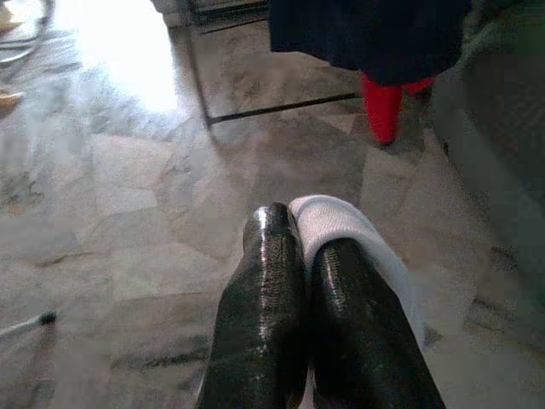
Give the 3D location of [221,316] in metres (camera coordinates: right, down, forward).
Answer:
(-0.010, 0.020, 0.061)

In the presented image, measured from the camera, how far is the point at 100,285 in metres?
0.827

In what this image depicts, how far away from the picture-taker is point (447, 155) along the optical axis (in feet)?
3.149

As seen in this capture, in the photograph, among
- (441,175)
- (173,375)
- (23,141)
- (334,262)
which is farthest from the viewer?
(23,141)

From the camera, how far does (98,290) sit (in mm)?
819

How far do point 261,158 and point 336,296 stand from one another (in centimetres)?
97.4

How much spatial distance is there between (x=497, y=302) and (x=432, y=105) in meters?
0.544

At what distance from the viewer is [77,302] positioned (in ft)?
2.650

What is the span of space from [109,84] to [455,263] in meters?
1.326

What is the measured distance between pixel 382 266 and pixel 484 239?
90.7 centimetres

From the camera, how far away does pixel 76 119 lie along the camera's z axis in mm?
1208

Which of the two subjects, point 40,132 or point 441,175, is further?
point 40,132

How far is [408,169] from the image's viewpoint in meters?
0.954

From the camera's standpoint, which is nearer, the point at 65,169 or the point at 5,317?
the point at 5,317

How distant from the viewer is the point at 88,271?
848mm

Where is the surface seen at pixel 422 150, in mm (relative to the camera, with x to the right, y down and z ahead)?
(422, -154, 994)

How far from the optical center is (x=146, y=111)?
1210 mm

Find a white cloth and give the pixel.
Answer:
[345,227]
